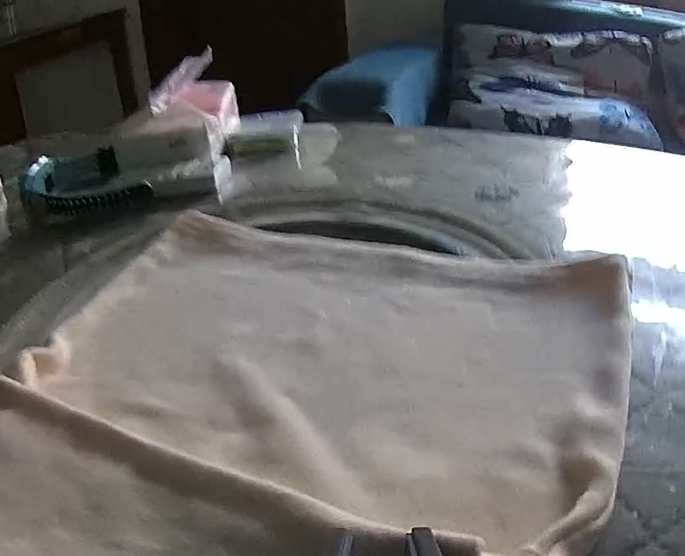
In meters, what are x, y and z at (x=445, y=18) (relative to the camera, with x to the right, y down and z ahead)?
(0.326, -0.886, 1.953)

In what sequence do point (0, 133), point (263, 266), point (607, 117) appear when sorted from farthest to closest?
point (0, 133) → point (607, 117) → point (263, 266)

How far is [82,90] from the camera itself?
2475mm

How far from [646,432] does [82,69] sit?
2.712m

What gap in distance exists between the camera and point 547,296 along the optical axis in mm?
312

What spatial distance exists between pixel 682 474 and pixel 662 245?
20.2cm

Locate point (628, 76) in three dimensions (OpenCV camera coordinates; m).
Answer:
(0.845, -0.650, 1.693)

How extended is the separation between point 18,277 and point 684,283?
0.426 meters

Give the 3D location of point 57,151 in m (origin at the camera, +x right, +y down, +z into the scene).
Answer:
(-0.341, -0.164, 0.690)

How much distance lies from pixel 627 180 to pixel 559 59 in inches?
57.88

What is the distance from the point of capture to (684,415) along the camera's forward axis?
22.6 cm

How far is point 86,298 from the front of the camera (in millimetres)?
359

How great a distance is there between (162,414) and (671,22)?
2.020 m

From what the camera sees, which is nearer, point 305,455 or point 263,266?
point 305,455

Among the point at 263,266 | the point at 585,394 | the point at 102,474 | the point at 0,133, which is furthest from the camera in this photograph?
the point at 0,133

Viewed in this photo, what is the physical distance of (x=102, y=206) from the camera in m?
0.475

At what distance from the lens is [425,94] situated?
5.602 feet

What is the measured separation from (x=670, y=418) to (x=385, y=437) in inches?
4.65

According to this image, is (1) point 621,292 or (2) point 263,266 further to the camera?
(2) point 263,266

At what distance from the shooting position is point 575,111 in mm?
1599

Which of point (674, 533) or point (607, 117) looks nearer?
point (674, 533)

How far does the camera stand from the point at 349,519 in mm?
170

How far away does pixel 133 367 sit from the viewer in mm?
287
